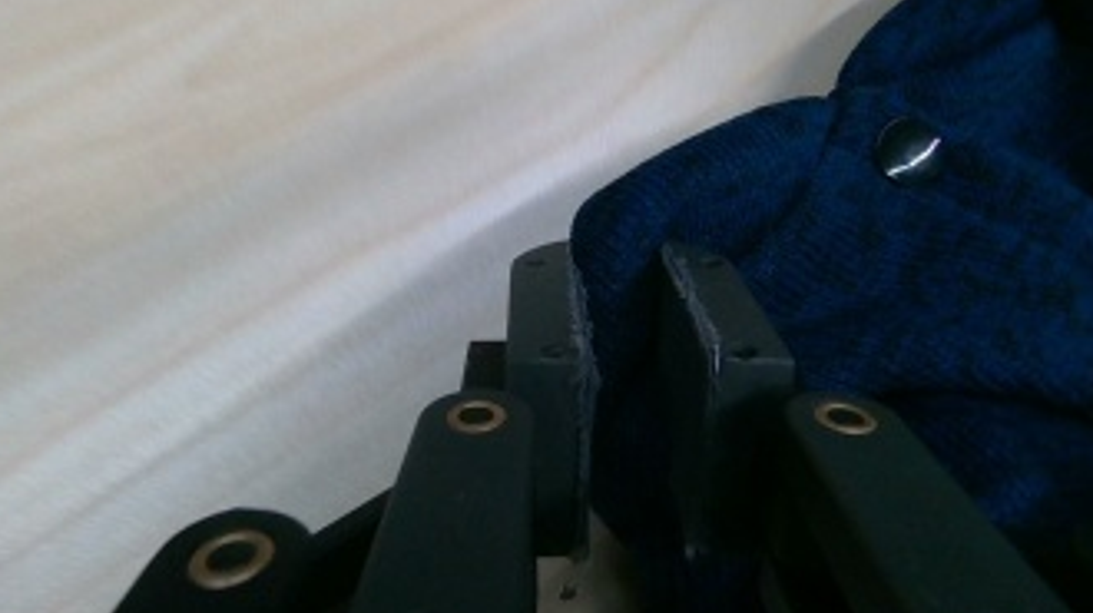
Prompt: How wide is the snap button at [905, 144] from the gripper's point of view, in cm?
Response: 1.1 cm, roughly.

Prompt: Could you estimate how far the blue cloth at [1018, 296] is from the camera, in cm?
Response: It's 10.3 cm away.

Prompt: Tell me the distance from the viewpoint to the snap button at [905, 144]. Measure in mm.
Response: Its depth is about 121 mm.

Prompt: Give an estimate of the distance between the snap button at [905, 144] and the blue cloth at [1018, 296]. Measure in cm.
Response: roughly 3.2 cm

